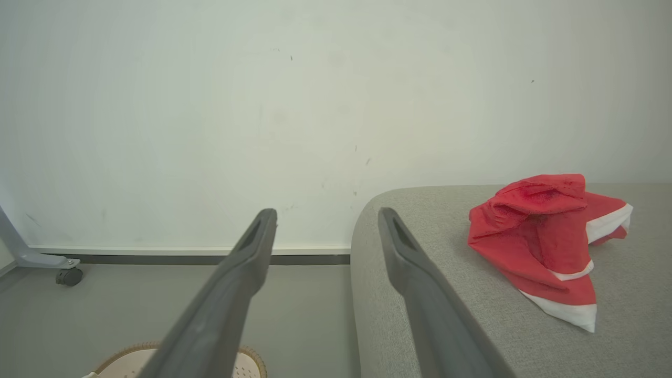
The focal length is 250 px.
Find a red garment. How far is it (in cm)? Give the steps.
Position in the image: (537, 223)
Endpoints: (522, 292), (572, 174)
Apparent size = sqrt((572 - 522)^2 + (292 - 174)^2) = 128 px
Actual size ≈ 13.7 cm
Depth = focal length * actual size / apparent size = 250 * 13.7 / 128 = 26.8 cm
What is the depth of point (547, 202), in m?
0.260
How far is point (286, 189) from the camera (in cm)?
70.8
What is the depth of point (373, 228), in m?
0.463
